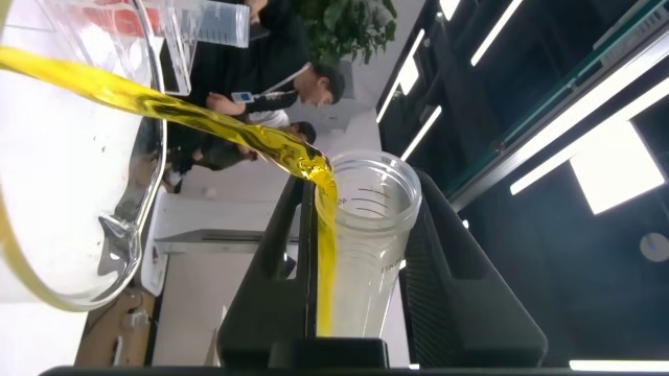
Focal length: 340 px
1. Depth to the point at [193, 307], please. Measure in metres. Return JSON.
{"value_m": 2.908}
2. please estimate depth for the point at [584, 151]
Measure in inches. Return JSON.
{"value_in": 98.8}
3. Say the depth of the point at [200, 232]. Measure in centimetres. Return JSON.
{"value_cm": 184.0}
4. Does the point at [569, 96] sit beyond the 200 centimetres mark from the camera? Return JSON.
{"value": true}
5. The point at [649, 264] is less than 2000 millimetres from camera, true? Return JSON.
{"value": false}
